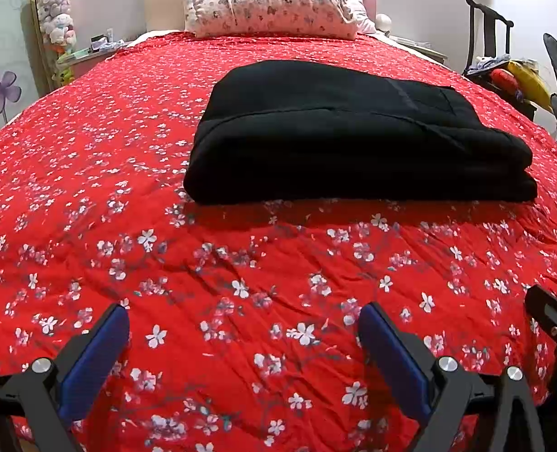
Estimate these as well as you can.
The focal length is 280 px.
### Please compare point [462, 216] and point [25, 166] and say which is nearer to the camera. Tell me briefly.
Point [462, 216], I think.

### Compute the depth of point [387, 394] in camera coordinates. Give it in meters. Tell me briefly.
0.098m.

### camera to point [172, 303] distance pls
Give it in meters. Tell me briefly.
Looks like 0.126m.

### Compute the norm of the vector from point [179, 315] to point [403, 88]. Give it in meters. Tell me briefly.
It's about 0.314m.

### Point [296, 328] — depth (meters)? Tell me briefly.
0.119m, roughly.

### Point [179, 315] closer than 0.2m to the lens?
yes

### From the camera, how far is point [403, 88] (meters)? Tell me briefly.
Around 0.270m.

